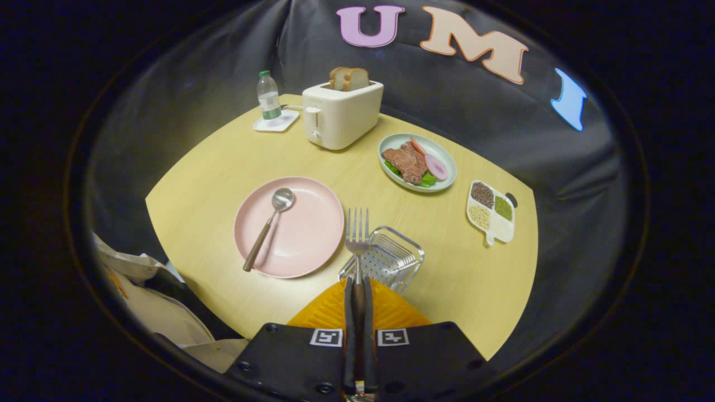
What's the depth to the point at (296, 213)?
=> 33.0cm.
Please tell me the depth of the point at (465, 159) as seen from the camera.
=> 47.3cm.
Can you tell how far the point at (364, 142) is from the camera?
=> 46.5cm.
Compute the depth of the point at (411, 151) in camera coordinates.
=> 41.8cm.
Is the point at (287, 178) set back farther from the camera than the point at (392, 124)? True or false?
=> False.
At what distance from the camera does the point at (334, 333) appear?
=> 6.3cm.
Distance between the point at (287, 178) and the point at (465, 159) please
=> 48.8cm.
